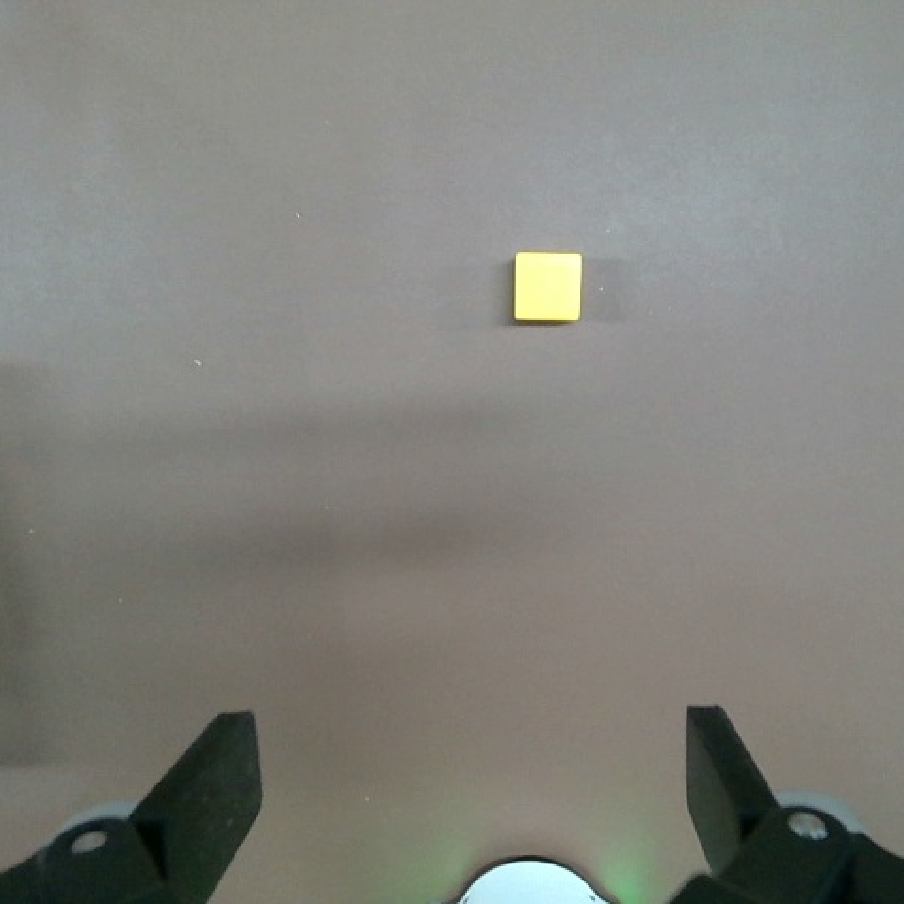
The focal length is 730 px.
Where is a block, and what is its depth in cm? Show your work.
Position in the image: (550, 289)
Endpoints: (547, 253), (547, 324)
Apparent size = 324 - 253 = 71 px
Real size ≈ 5.3 cm
Depth = focal length * real size / apparent size = 730 * 5.3 / 71 = 54.5 cm
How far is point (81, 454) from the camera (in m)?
0.642
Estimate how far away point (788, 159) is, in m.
0.571
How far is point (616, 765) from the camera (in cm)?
68.5
